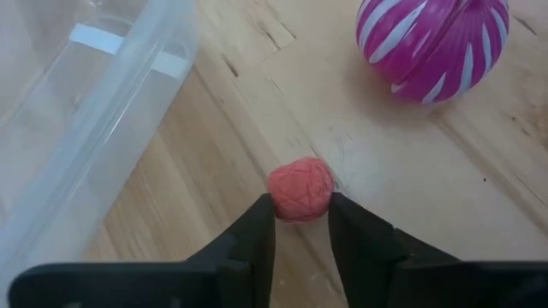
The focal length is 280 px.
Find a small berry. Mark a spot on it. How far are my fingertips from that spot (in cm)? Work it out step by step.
Where the fingertips would meet: pixel (302, 202), depth ≈ 10.9 cm
Small berry: pixel (299, 190), depth ≈ 9.7 cm
Forward = object depth − fingertip depth = 9.7 − 10.9 = -1.2 cm
Right of the fingertips ≈ -0.2 cm
Down from the fingertips ≈ -0.6 cm
Distance = √(forward² + right² + down²) = √((-1.2)² + (-0.2)² + (-0.6)²) = 1.4 cm
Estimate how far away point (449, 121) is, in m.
0.124
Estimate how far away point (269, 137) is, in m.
0.134
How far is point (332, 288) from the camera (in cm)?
11.2
